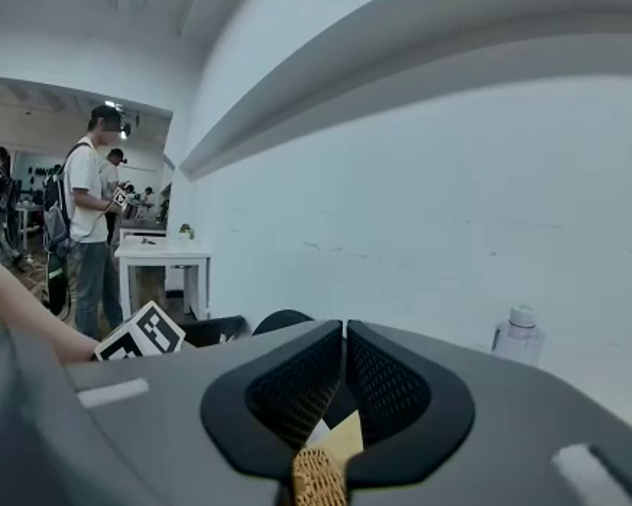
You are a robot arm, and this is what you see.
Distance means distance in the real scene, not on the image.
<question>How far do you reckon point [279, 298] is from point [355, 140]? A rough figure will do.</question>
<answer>0.56 meters</answer>
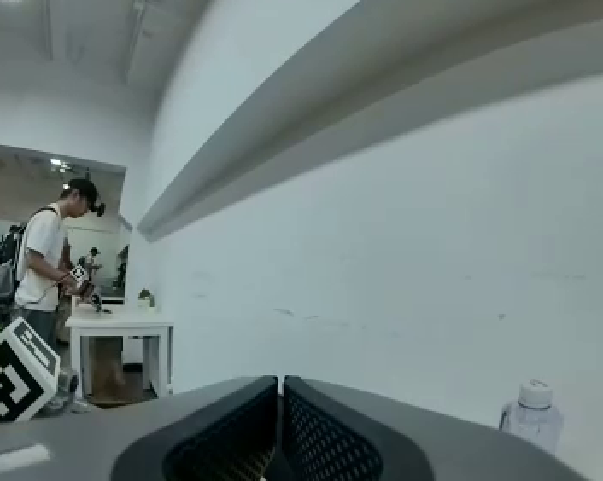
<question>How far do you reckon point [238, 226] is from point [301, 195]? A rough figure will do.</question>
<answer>0.33 meters</answer>
